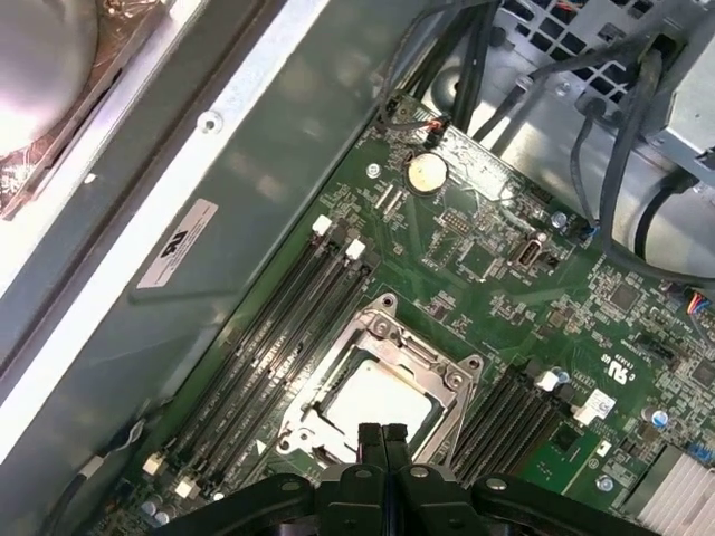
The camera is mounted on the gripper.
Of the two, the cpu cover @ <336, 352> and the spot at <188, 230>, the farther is the cpu cover @ <336, 352>.
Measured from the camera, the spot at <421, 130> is 23.1 cm away.
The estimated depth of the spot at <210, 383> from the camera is 23.2 cm.
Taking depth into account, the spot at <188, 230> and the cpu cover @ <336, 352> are 12.5 cm apart.
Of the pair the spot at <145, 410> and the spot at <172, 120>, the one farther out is the spot at <145, 410>.
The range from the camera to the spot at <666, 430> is 23.0 cm.
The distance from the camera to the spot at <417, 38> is 21.9 cm.
